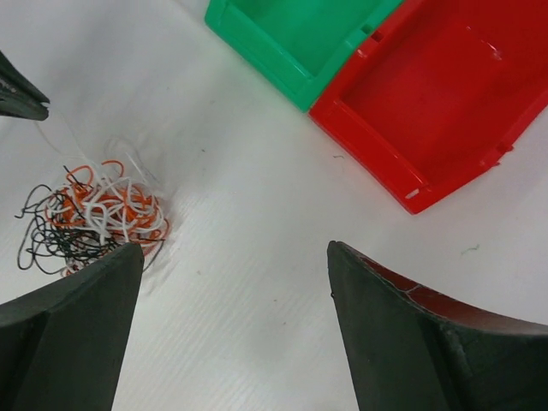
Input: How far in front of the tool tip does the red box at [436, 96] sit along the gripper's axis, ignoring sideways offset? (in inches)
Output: 7.9
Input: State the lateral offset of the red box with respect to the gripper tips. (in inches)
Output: 7.0 right
